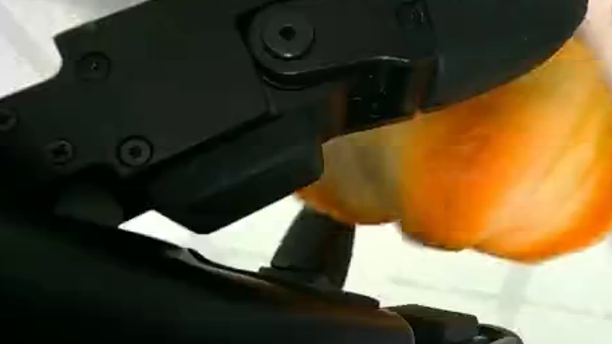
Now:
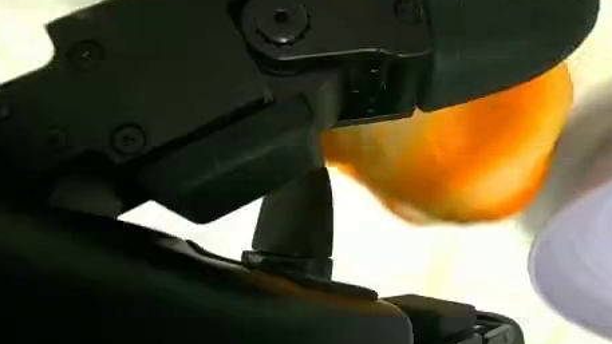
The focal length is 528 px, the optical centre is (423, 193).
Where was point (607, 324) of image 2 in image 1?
out of view
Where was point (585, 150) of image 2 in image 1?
out of view
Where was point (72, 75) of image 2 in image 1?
on the gripper
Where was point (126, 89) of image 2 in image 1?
on the gripper
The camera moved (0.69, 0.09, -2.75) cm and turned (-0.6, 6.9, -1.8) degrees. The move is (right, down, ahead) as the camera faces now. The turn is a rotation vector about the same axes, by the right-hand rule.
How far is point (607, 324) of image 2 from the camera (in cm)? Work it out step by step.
Same point in image 1: out of view, so can't triangulate
Estimated depth ≈ 25.4 cm
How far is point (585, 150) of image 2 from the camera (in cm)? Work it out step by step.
Same point in image 1: out of view, so can't triangulate
Estimated depth ≈ 18.6 cm
